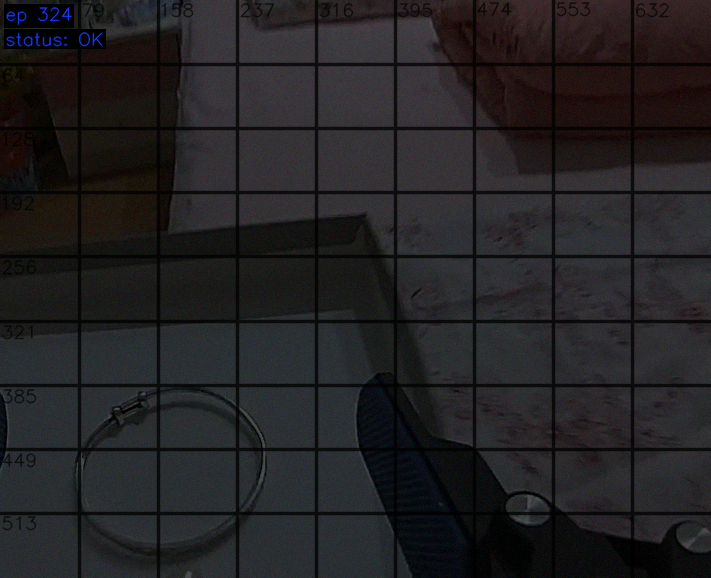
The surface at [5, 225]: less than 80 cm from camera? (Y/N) N
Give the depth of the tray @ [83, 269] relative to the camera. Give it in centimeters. 27
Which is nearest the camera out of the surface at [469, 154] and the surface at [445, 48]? surface at [469, 154]
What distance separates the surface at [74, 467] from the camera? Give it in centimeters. 21
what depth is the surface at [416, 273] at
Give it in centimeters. 30
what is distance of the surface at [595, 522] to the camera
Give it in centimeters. 19
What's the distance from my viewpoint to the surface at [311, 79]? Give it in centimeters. 127
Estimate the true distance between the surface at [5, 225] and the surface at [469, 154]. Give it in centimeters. 138
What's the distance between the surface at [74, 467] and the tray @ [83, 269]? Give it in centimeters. 10
